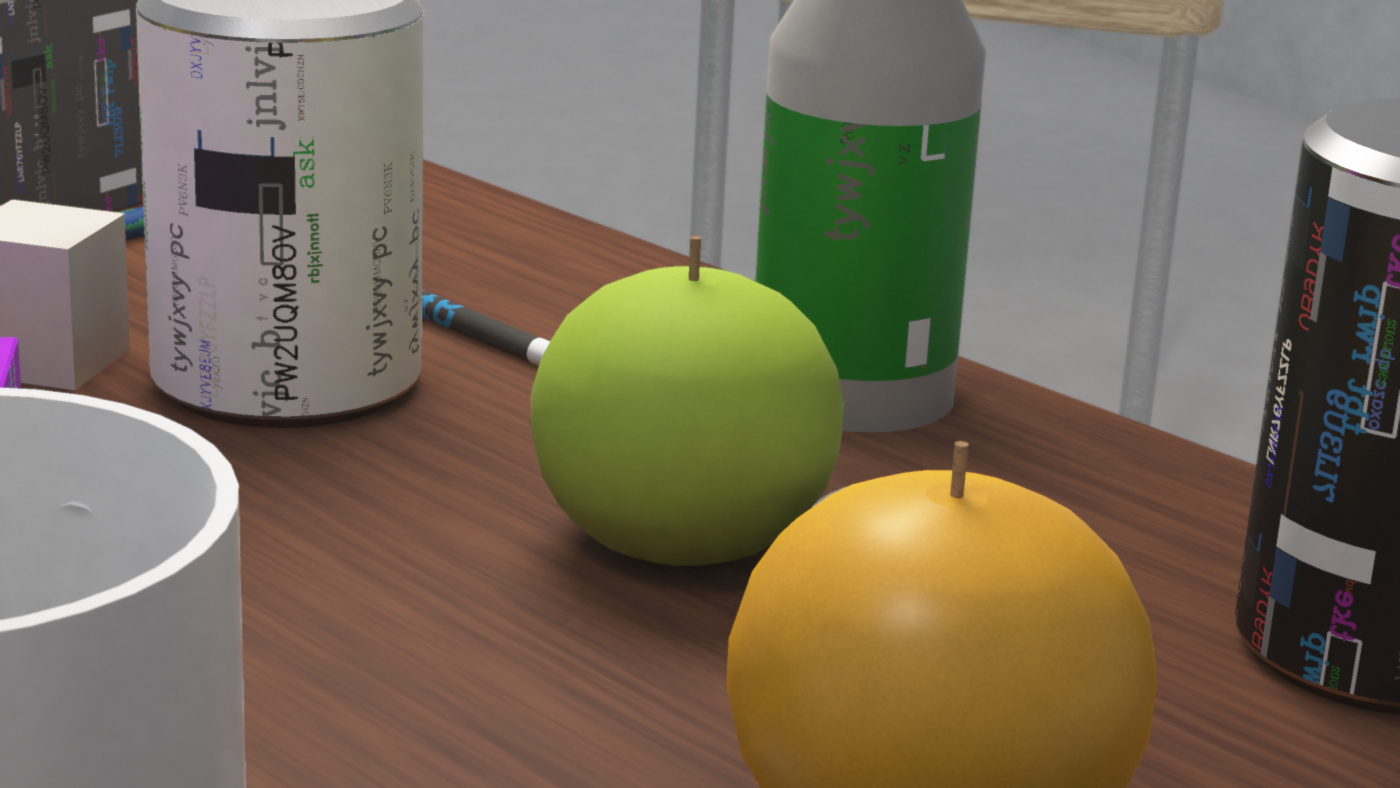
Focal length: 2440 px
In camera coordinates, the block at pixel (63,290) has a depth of 65.4 centimeters.
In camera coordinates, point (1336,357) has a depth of 50.7 centimeters.
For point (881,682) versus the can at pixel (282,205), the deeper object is the can at pixel (282,205).
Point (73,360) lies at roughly 66.1 centimeters from the camera.
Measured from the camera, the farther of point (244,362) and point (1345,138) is point (244,362).
